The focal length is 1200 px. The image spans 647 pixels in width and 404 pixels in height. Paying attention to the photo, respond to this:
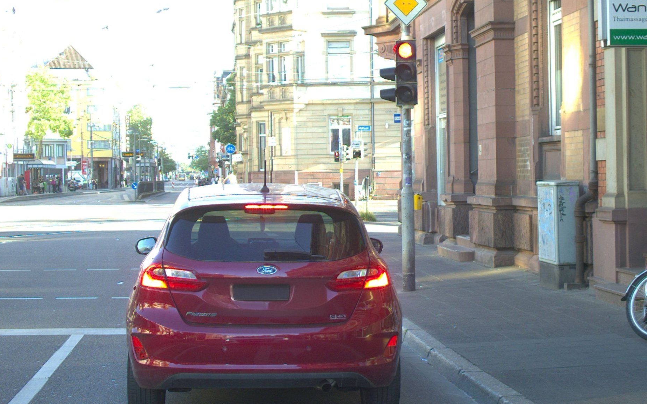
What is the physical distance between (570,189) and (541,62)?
299 cm

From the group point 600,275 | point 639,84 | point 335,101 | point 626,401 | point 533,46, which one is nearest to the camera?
point 626,401

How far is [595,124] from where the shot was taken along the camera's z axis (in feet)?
46.7

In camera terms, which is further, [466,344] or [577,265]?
[577,265]

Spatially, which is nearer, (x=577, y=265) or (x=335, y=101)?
(x=577, y=265)

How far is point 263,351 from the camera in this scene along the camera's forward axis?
6842 mm

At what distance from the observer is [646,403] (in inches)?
300

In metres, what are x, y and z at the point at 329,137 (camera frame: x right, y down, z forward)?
(0.35, -3.48, 65.56)

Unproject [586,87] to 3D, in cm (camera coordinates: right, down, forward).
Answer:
(317, -137, 1446)

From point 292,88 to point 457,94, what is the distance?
4519cm

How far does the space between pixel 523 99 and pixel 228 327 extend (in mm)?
11186

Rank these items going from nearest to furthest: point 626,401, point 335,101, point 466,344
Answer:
point 626,401 → point 466,344 → point 335,101

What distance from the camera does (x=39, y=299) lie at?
15004 mm

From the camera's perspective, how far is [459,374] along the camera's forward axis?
360 inches

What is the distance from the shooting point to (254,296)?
22.7ft

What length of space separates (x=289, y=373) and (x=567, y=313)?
5.88 metres

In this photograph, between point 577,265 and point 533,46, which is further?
point 533,46

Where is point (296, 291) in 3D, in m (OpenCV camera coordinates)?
(-0.16, 0.52, 6.99)

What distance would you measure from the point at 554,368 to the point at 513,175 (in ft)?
28.3

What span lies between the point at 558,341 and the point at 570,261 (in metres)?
3.92

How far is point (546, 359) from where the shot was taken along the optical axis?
9.49m

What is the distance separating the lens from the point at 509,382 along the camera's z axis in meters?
8.49

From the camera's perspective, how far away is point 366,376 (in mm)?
6966
